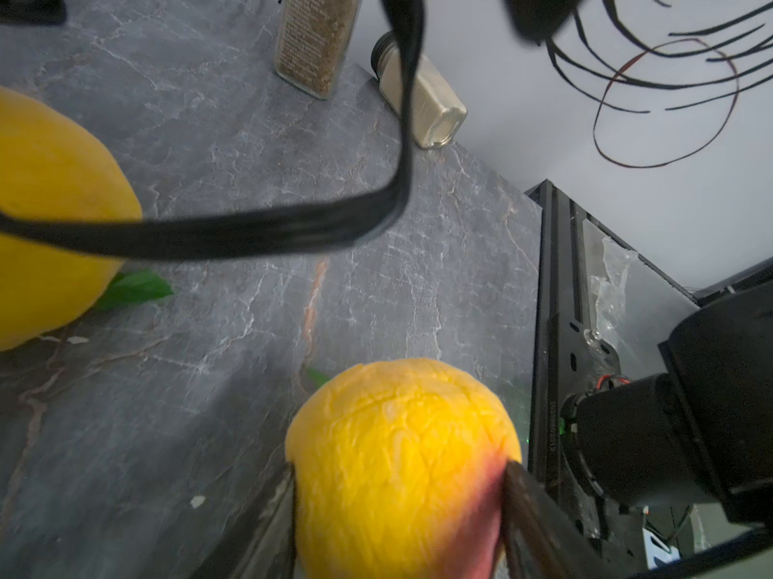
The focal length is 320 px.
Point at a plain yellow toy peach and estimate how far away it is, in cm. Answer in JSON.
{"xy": [403, 445], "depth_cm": 7.7}
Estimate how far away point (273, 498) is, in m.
0.076
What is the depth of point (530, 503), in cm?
7.6
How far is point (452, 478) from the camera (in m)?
0.077
